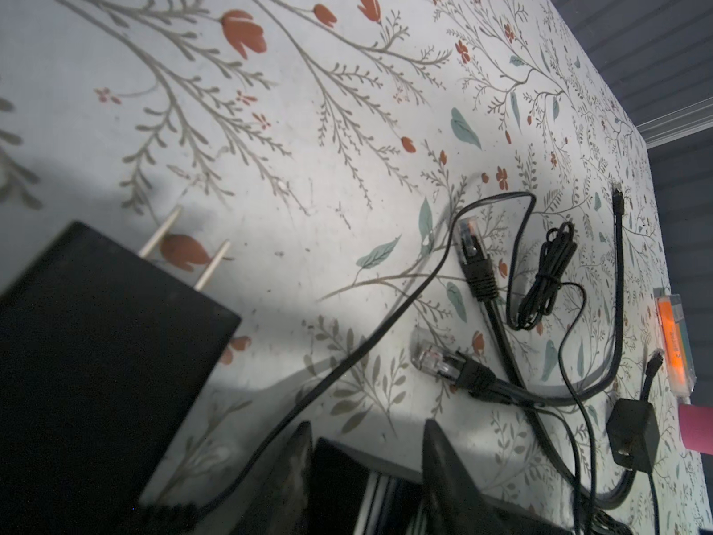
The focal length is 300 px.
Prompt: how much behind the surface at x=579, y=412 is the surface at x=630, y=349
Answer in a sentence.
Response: In this image, the surface at x=630, y=349 is behind the surface at x=579, y=412 by roughly 10.6 centimetres.

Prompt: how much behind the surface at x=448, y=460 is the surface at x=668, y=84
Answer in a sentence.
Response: In this image, the surface at x=668, y=84 is behind the surface at x=448, y=460 by roughly 42.2 centimetres.

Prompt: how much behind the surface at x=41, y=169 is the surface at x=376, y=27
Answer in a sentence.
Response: In this image, the surface at x=376, y=27 is behind the surface at x=41, y=169 by roughly 7.5 centimetres.

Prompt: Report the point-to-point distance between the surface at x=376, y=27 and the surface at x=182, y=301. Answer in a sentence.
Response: Measured in 3D, the distance from the surface at x=376, y=27 to the surface at x=182, y=301 is 15.1 centimetres.

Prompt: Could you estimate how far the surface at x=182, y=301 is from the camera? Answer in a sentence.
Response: The camera is separated from the surface at x=182, y=301 by 6.2 centimetres.

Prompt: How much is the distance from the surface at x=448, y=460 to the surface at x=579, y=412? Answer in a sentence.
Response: The estimated distance from the surface at x=579, y=412 to the surface at x=448, y=460 is 22.6 centimetres.

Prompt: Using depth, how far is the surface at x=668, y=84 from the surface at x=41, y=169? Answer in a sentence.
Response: From the surface at x=668, y=84 to the surface at x=41, y=169 it is 79.3 centimetres.

